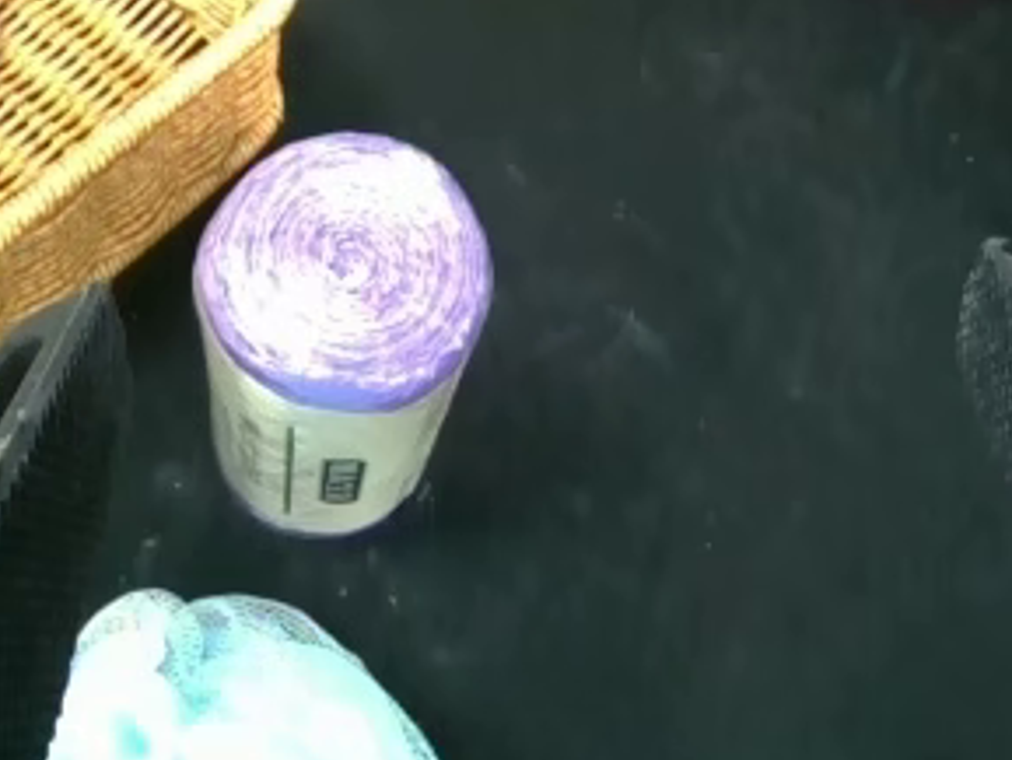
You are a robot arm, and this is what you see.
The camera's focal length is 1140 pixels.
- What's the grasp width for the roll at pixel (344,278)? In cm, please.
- 5.9 cm, roughly.
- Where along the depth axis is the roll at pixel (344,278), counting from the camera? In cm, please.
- It's roughly 23.6 cm from the lens.
